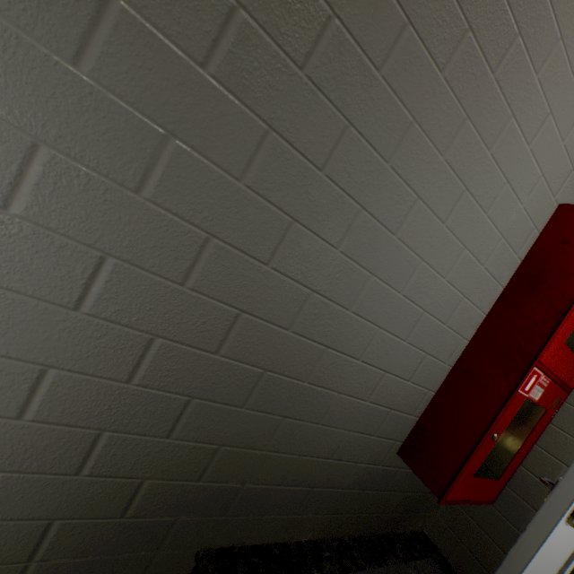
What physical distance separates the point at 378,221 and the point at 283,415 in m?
0.84

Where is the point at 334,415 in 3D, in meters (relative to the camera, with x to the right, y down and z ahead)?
(0.22, 0.58, 1.29)

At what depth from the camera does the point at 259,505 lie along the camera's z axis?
1.27 m

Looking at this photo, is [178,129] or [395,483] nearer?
[178,129]

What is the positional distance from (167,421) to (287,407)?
0.45 m

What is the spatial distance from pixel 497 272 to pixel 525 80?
817mm

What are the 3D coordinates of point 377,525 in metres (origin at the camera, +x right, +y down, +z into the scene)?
(0.57, 1.50, 1.80)

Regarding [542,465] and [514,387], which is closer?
[514,387]

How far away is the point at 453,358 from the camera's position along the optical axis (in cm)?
155

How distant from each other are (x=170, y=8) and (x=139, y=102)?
0.20m

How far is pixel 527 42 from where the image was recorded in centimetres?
106

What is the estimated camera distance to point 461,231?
4.08 feet

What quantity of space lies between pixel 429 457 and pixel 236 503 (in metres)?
0.99

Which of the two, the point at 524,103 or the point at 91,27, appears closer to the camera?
the point at 91,27

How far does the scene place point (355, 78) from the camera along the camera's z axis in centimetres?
83

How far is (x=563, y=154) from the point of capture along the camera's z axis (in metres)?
1.37

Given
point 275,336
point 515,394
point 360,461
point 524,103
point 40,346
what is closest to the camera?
point 40,346

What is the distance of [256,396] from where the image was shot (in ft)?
3.49

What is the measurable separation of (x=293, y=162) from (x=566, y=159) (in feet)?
4.83

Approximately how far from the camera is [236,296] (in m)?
0.90

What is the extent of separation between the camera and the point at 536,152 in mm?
1285

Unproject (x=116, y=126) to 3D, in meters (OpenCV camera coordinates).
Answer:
(-0.38, -0.36, 0.64)

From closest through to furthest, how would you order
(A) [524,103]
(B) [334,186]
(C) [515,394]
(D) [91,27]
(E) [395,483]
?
(D) [91,27]
(B) [334,186]
(A) [524,103]
(C) [515,394]
(E) [395,483]
